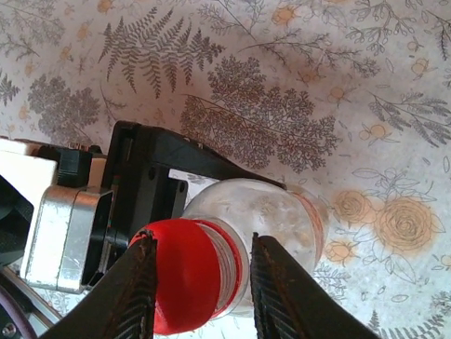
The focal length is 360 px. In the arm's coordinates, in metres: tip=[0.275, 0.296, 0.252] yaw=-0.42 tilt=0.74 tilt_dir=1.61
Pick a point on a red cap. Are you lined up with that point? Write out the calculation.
Red cap: pixel (183, 275)
Where the gripper would land if it went straight down: (212, 252)
Offset right in the image ≈ -0.006 m
Offset up in the image ≈ -0.005 m
Image right, in the arm's axes = (cos(yaw), sin(yaw)) = (cos(-0.42), sin(-0.42)) = (0.913, -0.408)
Image up, in the arm's axes = (-sin(yaw), cos(yaw)) = (0.408, 0.913)
Move = offset right × image right + offset up × image up = -0.006 × (0.913, -0.408) + (-0.005) × (0.408, 0.913) = (-0.008, -0.002) m
Target = tip + move = (0.275, 0.296) + (-0.008, -0.002) = (0.267, 0.294) m
Distance to move = √((-0.008)² + (-0.002)²) = 0.008 m
Lined up (within 0.02 m)? 0.008 < 0.02, so yes
